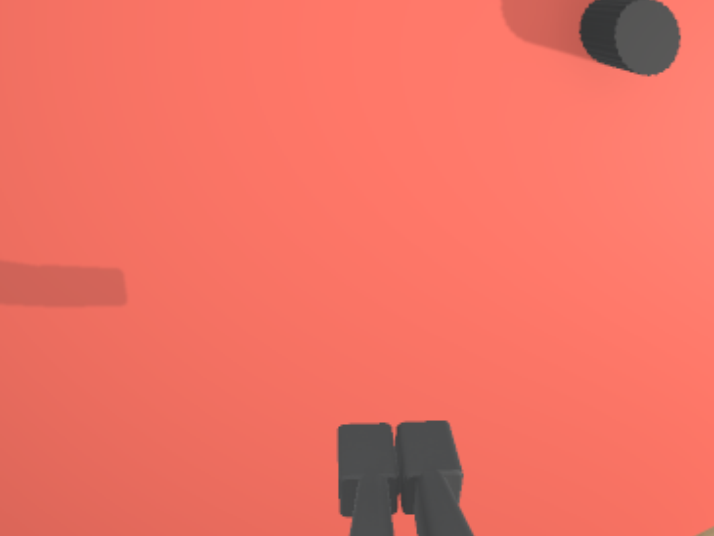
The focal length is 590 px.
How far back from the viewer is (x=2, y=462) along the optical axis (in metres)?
0.179

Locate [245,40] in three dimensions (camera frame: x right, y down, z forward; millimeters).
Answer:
(-26, -53, 128)

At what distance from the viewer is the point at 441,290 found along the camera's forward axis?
0.523ft

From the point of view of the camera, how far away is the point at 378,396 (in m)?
0.173

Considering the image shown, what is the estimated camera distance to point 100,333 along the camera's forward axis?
0.520ft

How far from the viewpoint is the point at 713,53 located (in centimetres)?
13.4

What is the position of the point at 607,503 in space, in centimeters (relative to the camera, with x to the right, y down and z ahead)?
(9.9, 9.2, 20.5)

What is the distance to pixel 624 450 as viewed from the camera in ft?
0.632

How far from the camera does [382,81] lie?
0.135 m

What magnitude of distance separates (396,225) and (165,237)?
6.0 centimetres

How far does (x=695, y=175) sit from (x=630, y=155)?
24 mm

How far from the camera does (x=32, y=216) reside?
14.2cm

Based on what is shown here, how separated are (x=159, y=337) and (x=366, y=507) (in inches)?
3.87
